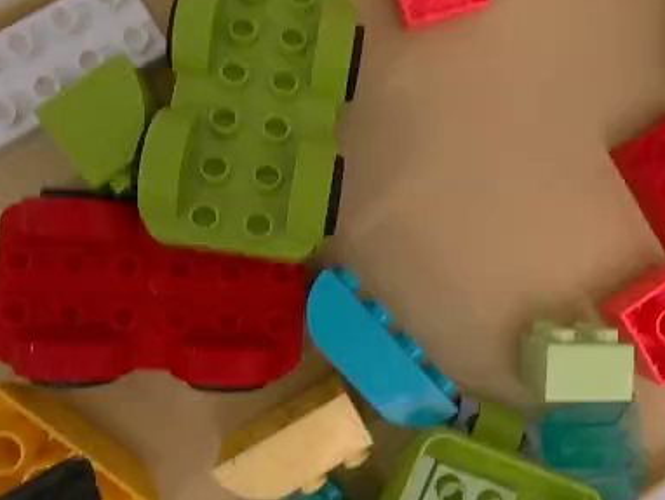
(1) How far from the camera would you say the long white brick at column 13, row 79 is in cm? Leave out the unit.
Solution: 23.7
(2) What's the distance from my viewpoint to point column 197, row 422 in cm? Leave out the unit.
Solution: 25.0
(3) Going by depth from the camera, is point column 537, row 418 the nearer one relative to point column 225, row 154? Reply YES or NO.
Solution: NO
(4) What depth does the camera see the green car at column 244, row 115 at in cm? Leave out the unit.
Solution: 21.9
(5) Point column 178, row 155 nearer to the lens than point column 382, row 230? Reply YES or NO.
Solution: YES
(6) Camera distance of point column 56, row 384 in cm? Leave out the unit.
Solution: 22.4
(7) Work out how far point column 378, row 446 is from the camera's viewpoint. In cm, please. Leave out the unit.
Solution: 25.1
